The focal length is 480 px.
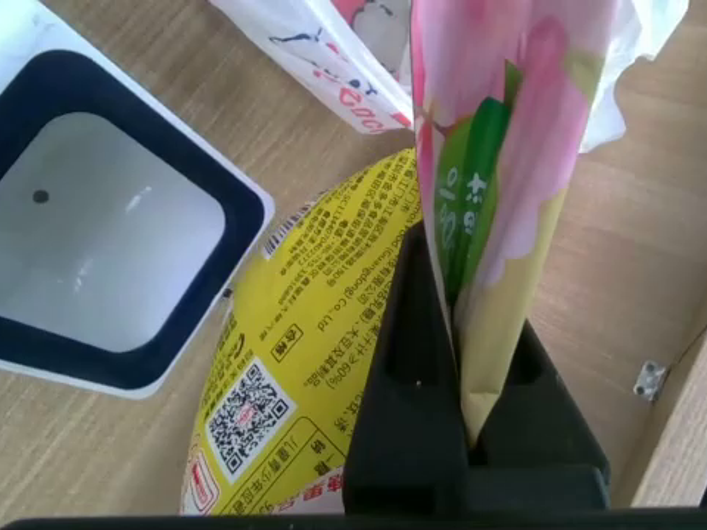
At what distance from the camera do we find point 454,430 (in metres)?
0.069

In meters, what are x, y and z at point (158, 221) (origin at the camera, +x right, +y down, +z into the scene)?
(-0.070, -0.016, 0.179)

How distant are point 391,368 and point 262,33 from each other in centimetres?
16.2

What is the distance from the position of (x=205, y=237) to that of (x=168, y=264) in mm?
17

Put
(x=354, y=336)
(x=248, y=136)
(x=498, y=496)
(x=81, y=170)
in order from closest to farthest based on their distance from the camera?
(x=498, y=496)
(x=354, y=336)
(x=81, y=170)
(x=248, y=136)

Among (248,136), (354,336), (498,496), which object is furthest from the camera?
(248,136)

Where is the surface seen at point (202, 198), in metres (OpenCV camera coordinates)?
(-0.056, -0.025, 0.186)

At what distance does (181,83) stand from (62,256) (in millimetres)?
108

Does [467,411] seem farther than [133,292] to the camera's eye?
No

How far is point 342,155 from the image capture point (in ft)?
1.080

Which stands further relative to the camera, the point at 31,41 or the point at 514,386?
the point at 31,41

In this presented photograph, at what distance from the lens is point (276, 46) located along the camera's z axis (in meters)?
0.200

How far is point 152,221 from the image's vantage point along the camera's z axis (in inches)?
6.97

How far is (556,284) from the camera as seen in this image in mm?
416

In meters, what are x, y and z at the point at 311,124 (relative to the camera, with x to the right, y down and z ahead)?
(-0.026, -0.087, 0.300)

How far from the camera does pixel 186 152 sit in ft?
0.567

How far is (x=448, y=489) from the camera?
0.061 m

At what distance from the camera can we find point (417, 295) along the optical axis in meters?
0.091

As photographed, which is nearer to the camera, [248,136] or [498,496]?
[498,496]

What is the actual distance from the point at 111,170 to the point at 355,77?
0.092 m

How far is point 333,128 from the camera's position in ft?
1.032

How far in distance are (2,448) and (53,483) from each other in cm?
4.2

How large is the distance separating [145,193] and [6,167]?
0.129 ft
